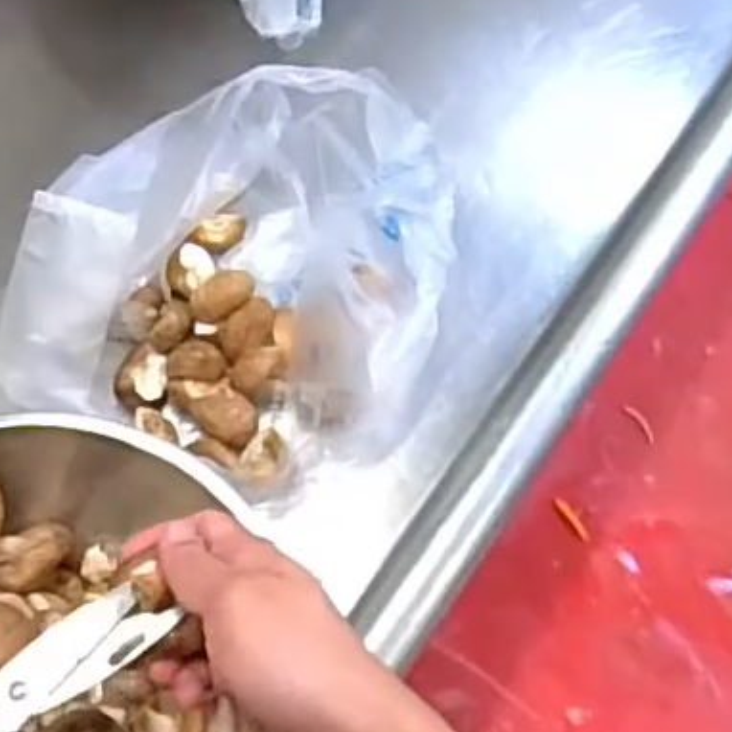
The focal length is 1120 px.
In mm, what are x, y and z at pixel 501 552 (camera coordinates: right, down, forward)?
(107, 150, 947)

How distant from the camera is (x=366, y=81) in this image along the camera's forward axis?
0.700 metres

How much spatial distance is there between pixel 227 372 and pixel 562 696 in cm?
40.1

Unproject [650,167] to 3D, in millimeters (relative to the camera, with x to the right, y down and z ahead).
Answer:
(199, -142, 813)

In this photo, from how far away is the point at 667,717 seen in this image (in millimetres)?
917

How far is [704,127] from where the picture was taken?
812mm

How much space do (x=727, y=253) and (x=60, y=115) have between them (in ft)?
2.040

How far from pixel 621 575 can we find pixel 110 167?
54.0 centimetres

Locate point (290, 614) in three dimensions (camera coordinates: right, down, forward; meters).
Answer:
(-0.030, 0.093, 0.432)

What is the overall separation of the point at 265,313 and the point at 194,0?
36.1 cm

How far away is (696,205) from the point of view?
0.777m

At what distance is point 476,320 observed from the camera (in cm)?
75.5

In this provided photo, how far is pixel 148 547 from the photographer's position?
481mm

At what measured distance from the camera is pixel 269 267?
0.731m

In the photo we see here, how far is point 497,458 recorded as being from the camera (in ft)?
2.259

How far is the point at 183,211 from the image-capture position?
25.82 inches
